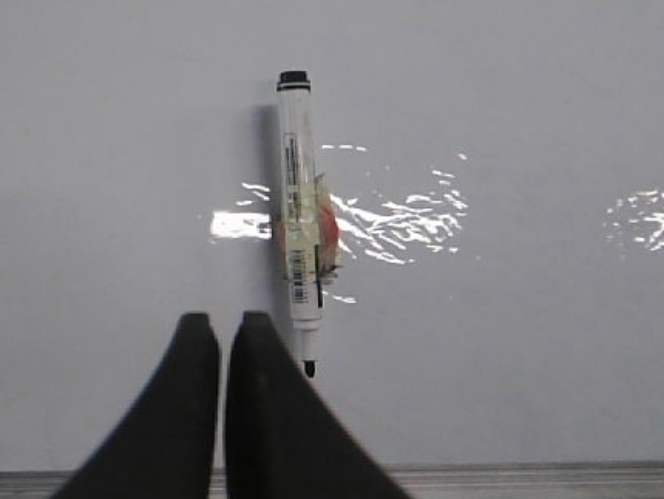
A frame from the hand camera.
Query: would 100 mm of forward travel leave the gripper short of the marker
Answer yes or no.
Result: yes
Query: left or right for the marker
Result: right
